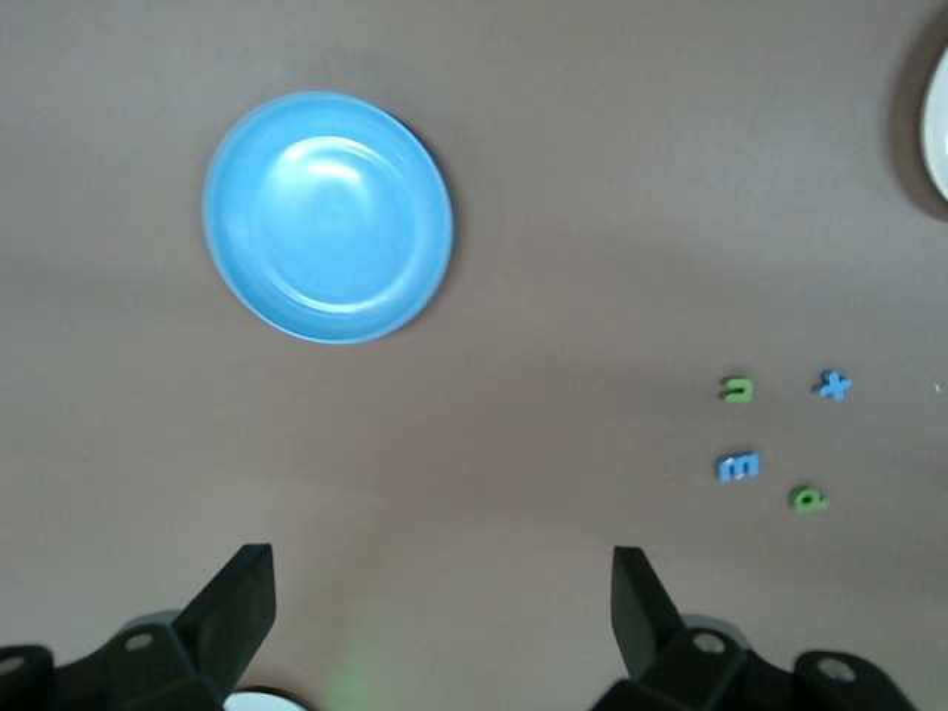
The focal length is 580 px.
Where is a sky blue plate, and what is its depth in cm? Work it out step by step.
Location: (328, 206)
Edge pixels: (328, 94), (328, 341)
Size in pixels = 341 − 94 = 247 px
Physical size ≈ 19.8 cm
Depth = focal length × physical size / size in pixels = 580 × 19.8 / 247 = 46.5 cm
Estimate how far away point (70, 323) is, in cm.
51.7
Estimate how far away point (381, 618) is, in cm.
62.1
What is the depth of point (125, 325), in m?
0.517
